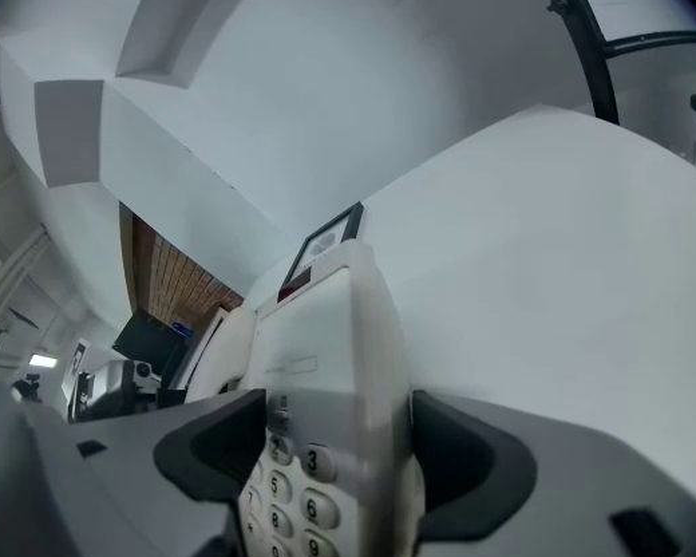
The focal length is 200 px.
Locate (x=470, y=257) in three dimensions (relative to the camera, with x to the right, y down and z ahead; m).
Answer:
(0.102, -0.018, 0.157)

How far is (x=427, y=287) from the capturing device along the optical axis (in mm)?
167

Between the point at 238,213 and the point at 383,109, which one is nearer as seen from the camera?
the point at 383,109

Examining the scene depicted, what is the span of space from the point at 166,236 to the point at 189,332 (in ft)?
4.108

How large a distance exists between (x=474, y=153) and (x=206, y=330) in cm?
144.0

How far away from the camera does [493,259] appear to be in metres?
0.143

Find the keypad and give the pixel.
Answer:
(300, 490)

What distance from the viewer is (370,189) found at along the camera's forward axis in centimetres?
39.5

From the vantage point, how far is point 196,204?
0.438 metres

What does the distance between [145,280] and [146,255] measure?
1.437 ft

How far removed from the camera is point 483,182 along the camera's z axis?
0.197 metres

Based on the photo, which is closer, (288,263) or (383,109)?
(383,109)

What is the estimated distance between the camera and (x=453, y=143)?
305 mm

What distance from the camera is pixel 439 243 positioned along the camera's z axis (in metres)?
0.190

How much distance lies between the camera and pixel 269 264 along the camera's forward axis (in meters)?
0.562

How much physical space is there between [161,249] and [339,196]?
113.7 cm

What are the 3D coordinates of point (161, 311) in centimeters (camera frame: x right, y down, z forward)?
(-185.5, 29.7, 153.7)

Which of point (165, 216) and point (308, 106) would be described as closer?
point (308, 106)
